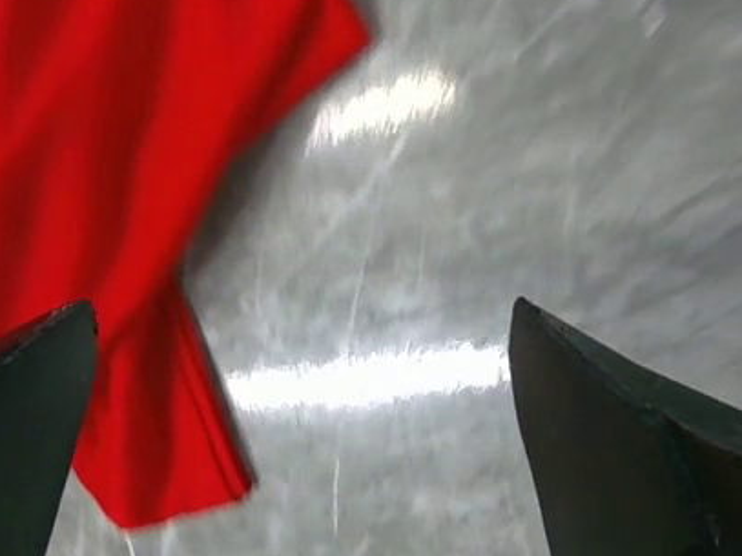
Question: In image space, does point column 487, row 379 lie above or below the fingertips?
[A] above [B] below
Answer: [B] below

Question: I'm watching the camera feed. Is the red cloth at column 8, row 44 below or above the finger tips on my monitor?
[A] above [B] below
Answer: [A] above

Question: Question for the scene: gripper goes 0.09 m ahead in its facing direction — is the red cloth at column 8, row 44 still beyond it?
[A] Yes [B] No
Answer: [A] Yes

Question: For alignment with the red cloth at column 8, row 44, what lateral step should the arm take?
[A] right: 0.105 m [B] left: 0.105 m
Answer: [B] left: 0.105 m

